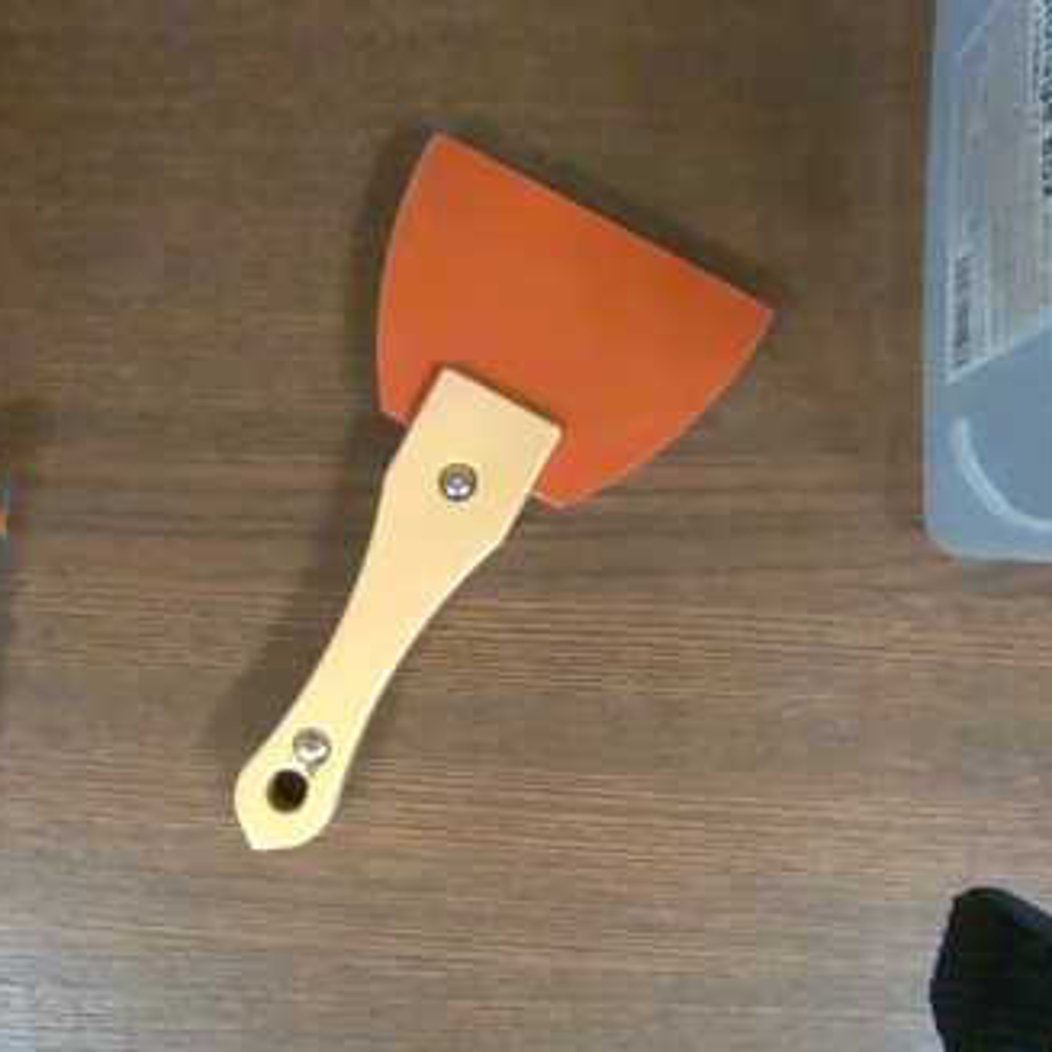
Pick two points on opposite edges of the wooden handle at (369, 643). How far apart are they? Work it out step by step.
Actual span ≈ 12.8 cm
Endpoints: (258, 848), (504, 397)
Span in the image = sqrt((504 - 258)^2 + (848 - 397)^2) = 514 px
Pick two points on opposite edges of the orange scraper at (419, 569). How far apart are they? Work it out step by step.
Actual span ≈ 17.7 cm
Endpoints: (274, 846), (603, 223)
Span in the image = sqrt((603 - 274)^2 + (846 - 223)^2) = 705 px
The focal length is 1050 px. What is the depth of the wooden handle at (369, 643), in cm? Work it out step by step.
Distance from the camera = focal length * actual span / span in the image = 1050 * 12.8 / 514 = 26.1 cm
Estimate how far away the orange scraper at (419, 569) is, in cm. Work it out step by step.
Distance from the camera = focal length * actual span / span in the image = 1050 * 17.7 / 705 = 26.4 cm
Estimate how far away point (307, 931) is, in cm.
27.5
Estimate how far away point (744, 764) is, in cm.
27.1
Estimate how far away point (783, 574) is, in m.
0.27
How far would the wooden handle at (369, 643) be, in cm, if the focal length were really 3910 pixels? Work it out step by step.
Distance from the camera = focal length * actual span / span in the image = 3910 * 12.8 / 514 = 97.4 cm
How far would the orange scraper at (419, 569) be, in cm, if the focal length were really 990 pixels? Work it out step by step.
Distance from the camera = focal length * actual span / span in the image = 990 * 17.7 / 705 = 24.9 cm
